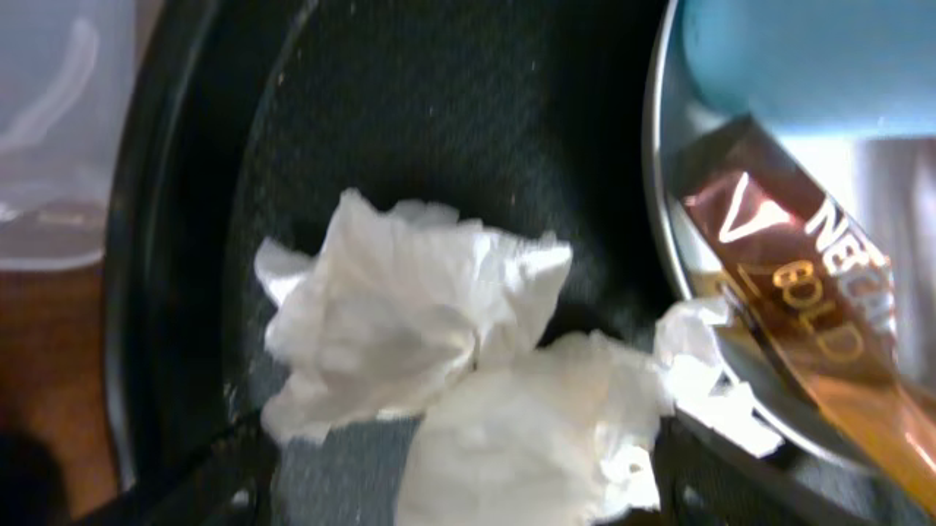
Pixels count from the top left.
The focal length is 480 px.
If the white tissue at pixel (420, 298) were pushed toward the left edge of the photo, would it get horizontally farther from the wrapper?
yes
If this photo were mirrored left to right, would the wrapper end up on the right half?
no
